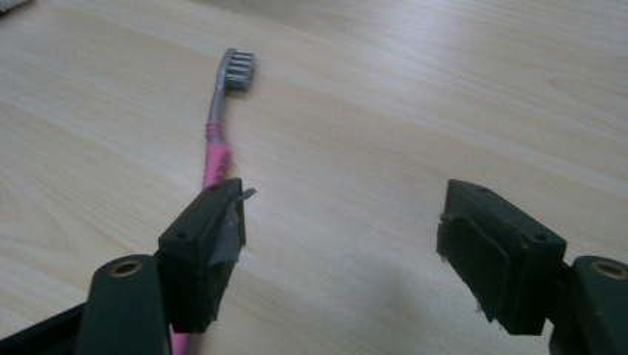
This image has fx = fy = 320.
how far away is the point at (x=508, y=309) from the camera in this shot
about 0.069 metres

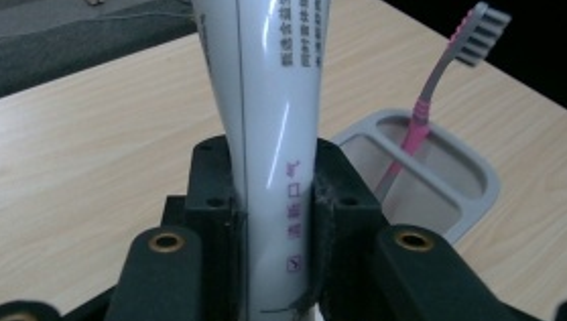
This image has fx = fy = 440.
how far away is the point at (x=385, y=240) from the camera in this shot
about 0.073 metres

